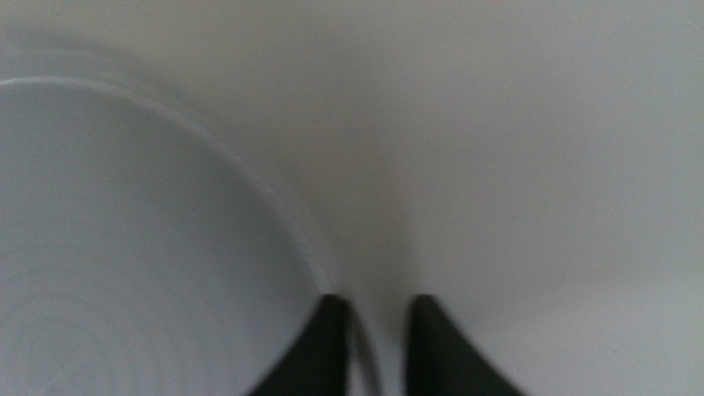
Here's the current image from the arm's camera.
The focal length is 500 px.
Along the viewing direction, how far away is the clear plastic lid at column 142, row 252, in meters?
0.137
